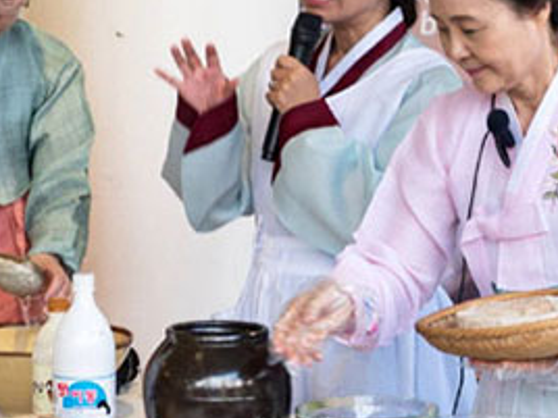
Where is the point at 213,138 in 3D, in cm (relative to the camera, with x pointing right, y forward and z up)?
(-11, 294, 12)

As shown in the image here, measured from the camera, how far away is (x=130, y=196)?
3858 mm

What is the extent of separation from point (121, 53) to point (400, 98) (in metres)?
1.17

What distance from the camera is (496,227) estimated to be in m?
2.39

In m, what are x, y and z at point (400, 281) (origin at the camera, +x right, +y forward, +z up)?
(0.17, 2.45, -0.10)

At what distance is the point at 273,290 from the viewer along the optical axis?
2878 millimetres

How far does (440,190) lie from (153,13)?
58.2 inches

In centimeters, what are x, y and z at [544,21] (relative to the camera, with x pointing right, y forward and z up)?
(37, 238, 26)

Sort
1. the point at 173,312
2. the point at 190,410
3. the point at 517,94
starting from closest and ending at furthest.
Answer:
the point at 190,410 → the point at 517,94 → the point at 173,312

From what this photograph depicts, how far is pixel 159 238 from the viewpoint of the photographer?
385 centimetres

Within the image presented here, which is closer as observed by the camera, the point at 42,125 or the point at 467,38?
the point at 467,38

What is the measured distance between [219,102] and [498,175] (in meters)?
0.67

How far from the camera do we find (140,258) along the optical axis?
385cm

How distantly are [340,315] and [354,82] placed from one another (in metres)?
0.64

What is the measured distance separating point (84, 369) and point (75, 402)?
5 centimetres

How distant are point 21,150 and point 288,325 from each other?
42.0 inches

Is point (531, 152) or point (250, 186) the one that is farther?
point (250, 186)

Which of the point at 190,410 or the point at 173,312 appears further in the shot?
the point at 173,312

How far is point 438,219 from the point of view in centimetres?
248

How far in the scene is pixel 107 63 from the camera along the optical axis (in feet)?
12.6

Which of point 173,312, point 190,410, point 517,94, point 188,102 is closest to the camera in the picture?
point 190,410

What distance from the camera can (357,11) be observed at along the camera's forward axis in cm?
283

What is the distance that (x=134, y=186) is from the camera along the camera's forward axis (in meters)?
3.86
